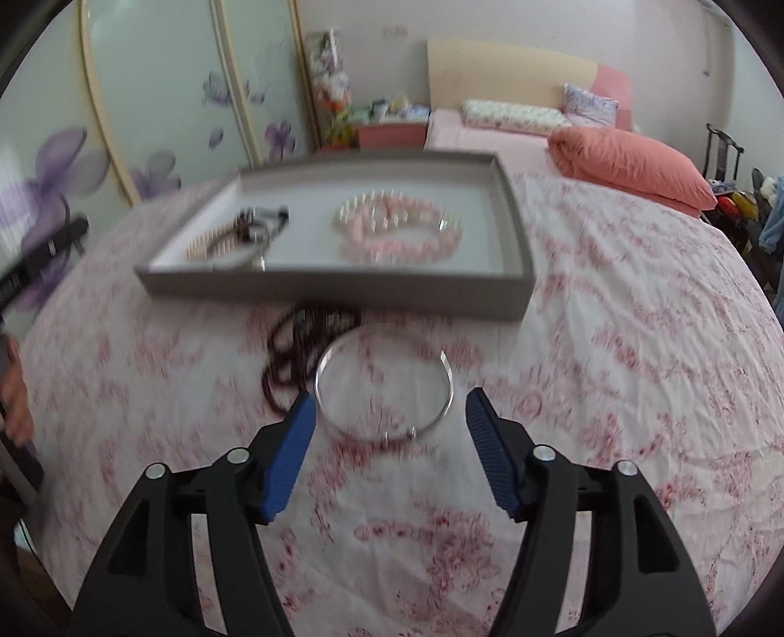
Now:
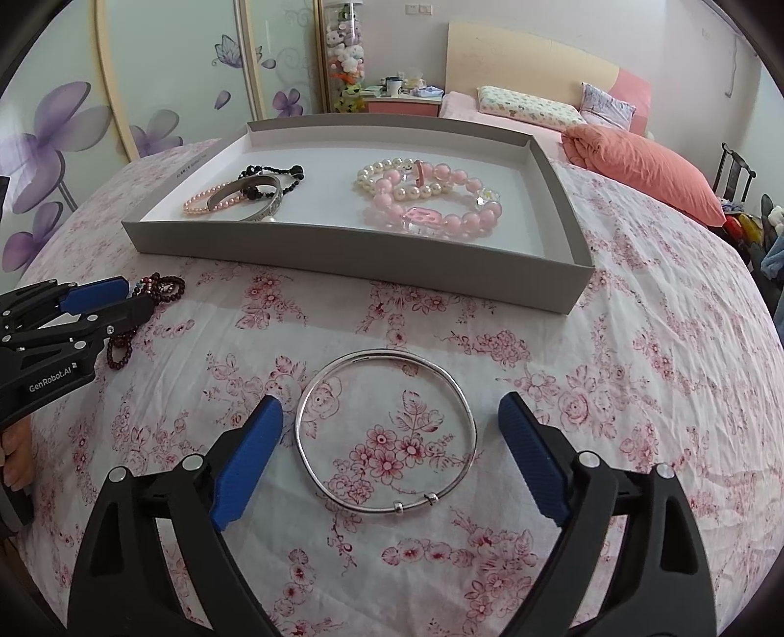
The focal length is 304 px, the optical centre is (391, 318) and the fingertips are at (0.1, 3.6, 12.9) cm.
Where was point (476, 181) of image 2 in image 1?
[438, 208]
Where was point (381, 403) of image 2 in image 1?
[353, 407]
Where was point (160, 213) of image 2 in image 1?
[166, 259]
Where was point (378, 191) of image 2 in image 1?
[351, 228]
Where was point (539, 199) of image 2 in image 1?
[500, 215]
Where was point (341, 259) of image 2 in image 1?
[318, 292]
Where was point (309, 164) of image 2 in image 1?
[294, 204]
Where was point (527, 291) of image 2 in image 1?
[478, 304]
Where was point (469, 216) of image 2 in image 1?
[430, 242]
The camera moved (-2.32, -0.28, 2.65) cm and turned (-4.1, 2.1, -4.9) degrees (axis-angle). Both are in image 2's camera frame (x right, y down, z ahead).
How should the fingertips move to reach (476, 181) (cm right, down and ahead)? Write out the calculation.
Same point in image 1: (438, 208)
Lens distortion: too large to triangulate
Estimated depth ≈ 20.0 cm
Right of the camera ≈ 6.2 cm
Down from the camera ≈ -10.0 cm
Offset = (right, down, depth) − fingertips = (6.2, -10.0, 20.0) − (0.1, 3.6, 12.9) = (6.1, -13.6, 7.1) cm
Between the fingers? no
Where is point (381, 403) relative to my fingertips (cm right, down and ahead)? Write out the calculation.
Same point in image 1: (353, 407)
Lens distortion: small
Without the rotation = (353, 407) rotated by (4.1, -2.1, 4.9) degrees = (336, 380)
Shift in x = 336 − 381 = -45 px
Pixels from centre = 336 − 391 = -55 px
Depth = (focal length × move right − pixels from centre × move ahead) / shift = (304 × (-2.32) − (-55) × 2.65) / (-45) = (-705.28 − (-145.75)) / (-45) = -559.53 / (-45) = 12.4 cm
Right of the camera = (x − centre x) × depth / focal length = (381 − 391) × 12.4 / 304 = -0.4 cm
Down from the camera = (y − centre y) × depth / focal length = (403 − 318) × 12.4 / 304 = 3.5 cm
Offset = (right, down, depth) − fingertips = (-0.4, 3.5, 12.4) − (0.1, 3.6, 12.9) = (-0.5, -0.1, -0.5) cm
Between the fingers? yes
